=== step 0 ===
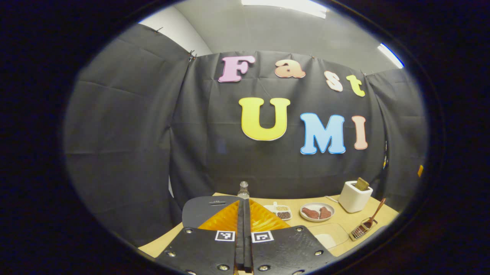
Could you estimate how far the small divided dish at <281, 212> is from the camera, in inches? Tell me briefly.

Estimated at 20.9 in.

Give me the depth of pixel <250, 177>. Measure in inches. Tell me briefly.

Roughly 31.0 in.

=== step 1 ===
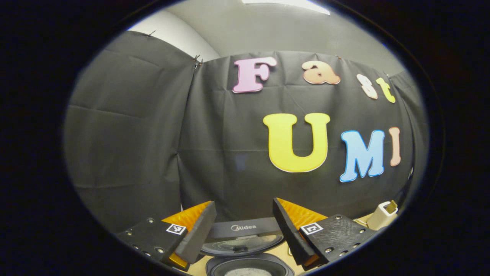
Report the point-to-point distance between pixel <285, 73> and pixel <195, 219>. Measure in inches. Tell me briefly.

It's about 34.0 in.

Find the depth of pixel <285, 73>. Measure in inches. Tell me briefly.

It's roughly 25.9 in from the lens.

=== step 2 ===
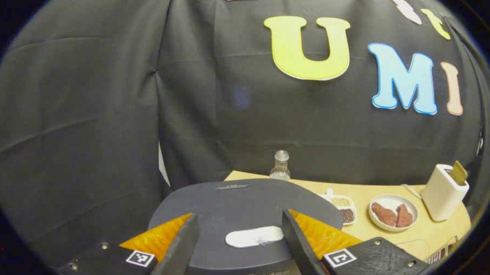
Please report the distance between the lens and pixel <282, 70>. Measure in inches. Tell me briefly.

Approximately 23.5 in.

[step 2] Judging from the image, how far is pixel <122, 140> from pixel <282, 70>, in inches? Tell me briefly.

About 28.9 in.

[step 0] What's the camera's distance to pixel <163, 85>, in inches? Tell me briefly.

Approximately 28.8 in.

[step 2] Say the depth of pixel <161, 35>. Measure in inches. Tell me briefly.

Approximately 27.2 in.

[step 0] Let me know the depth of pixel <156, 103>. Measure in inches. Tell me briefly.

I'd say 27.4 in.

